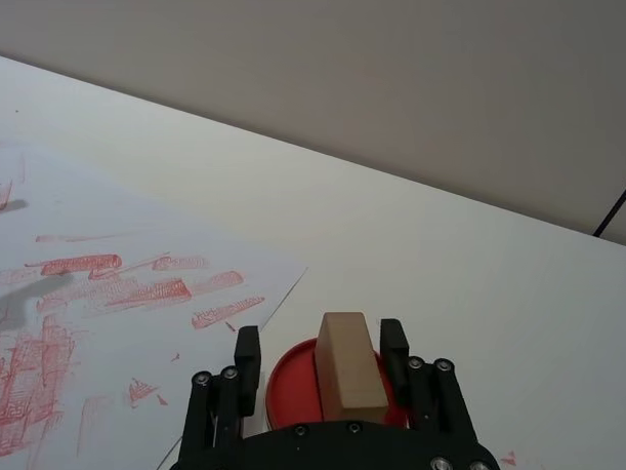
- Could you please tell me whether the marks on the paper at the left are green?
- The marks on the paper are actually red, not green.
- Between the point at (x=252, y=62) and the point at (x=206, y=206), which is at greater depth?
- The point at (x=252, y=62) lies farther out.
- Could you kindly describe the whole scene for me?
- A black gripper reaches over a white surface, with a tan block and a round red object between its fingers. White paper covered in reddish marks lies to the left. A plain greyish wall fills the background, with a thin dark line at the right edge.
- Depth of the point at (x=499, y=132) from the viewer? Round it.
- That's 31 cm.
- Please tell me the depth of the point at (x=349, y=366) as seen from the camera. Round it.
- That's 17 cm.
- Is the point at (x=240, y=193) nearer than 70 cm to the camera or not?
- yep
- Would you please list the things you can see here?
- Black gripper, tan block, round red object, marked paper, white table, wall, black cable-like line
